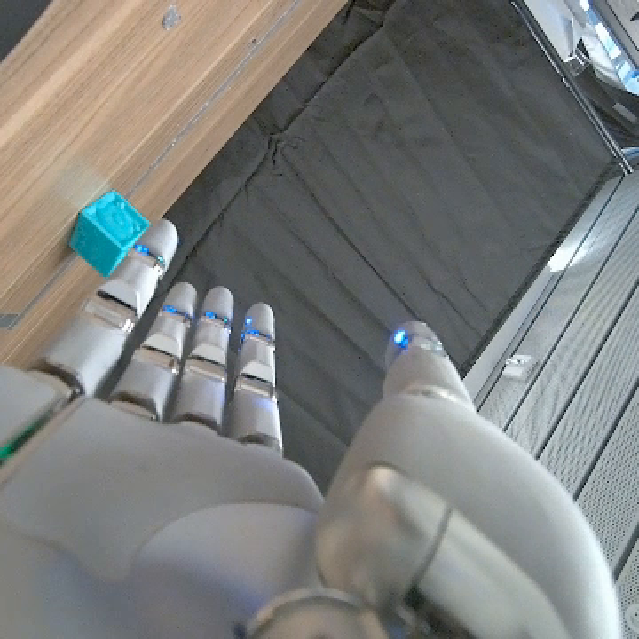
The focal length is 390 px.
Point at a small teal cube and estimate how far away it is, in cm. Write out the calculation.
Pixel: (112, 224)
Opposite edges: (83, 256), (129, 204)
Apparent span = sqrt((129 - 83)^2 + (256 - 204)^2) = 69 px
Real span ≈ 7.0 cm
Distance = focal length * real span / apparent span = 390 * 7.0 / 69 = 39.6 cm
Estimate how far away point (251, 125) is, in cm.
86.5
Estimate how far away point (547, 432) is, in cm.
164.4
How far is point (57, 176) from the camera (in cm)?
30.4
